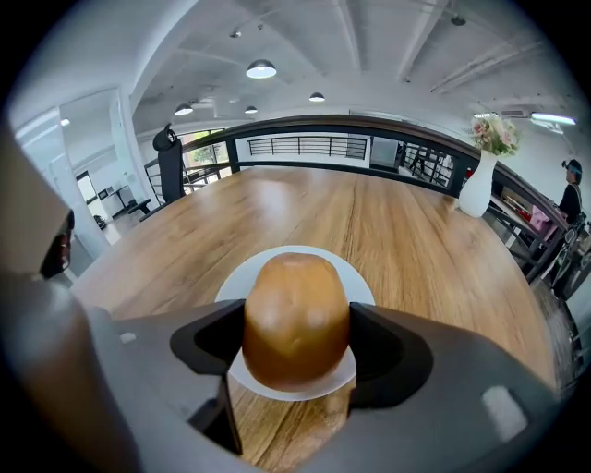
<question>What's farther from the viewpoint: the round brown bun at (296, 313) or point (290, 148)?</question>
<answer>Looks like point (290, 148).</answer>
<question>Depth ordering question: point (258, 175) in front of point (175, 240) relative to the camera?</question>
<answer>No</answer>
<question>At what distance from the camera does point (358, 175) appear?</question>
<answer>It's roughly 495 millimetres from the lens.</answer>
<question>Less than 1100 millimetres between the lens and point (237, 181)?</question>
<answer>Yes</answer>
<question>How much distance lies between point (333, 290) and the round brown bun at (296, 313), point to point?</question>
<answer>Roughly 25 millimetres in a straight line.</answer>
